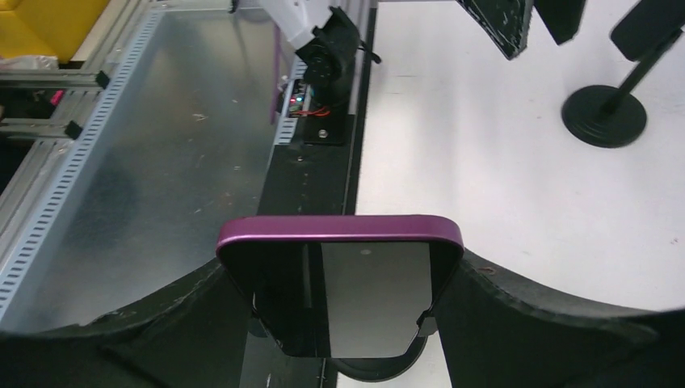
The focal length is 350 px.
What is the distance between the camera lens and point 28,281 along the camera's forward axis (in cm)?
50.1

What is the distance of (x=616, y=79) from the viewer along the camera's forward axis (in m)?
0.560

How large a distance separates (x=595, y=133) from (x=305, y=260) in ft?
1.858

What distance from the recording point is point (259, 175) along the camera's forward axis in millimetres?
544

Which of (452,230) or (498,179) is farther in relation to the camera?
(498,179)

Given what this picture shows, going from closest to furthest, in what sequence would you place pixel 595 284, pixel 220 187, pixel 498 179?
pixel 595 284, pixel 498 179, pixel 220 187

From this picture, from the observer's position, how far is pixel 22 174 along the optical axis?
59.2cm

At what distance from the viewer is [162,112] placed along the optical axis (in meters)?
0.627

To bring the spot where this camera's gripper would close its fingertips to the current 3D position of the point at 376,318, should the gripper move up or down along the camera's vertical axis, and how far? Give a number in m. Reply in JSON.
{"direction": "down", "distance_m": 0.028}

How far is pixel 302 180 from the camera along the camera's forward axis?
0.525 metres

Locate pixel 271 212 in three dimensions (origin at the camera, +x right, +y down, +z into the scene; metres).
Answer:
(-0.102, 0.022, 0.503)

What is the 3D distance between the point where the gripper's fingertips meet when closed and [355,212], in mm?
349

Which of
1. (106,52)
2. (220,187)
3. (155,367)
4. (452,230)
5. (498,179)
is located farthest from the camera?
(106,52)

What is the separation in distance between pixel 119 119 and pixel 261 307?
660mm

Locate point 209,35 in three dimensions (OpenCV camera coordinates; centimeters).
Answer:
(-27.5, -33.4, 71.4)

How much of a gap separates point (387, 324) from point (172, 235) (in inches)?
18.20

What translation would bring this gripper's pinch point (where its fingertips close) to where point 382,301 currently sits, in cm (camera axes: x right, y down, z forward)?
(1.5, 1.7, -3.2)

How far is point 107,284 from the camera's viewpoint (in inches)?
19.19

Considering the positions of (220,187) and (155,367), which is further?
(220,187)

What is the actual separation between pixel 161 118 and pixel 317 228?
63.9 cm

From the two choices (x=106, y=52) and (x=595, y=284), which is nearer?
(x=595, y=284)

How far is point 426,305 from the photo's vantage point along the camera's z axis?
0.123 metres

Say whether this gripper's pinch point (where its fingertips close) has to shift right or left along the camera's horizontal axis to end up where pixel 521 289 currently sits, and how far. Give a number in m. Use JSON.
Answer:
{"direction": "right", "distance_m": 0.045}

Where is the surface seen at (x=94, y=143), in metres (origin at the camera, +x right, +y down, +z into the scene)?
(-0.439, -0.094, 0.609)

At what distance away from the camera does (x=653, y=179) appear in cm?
47.7

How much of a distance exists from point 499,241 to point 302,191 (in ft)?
0.920

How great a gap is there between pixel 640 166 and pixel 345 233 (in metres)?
0.581
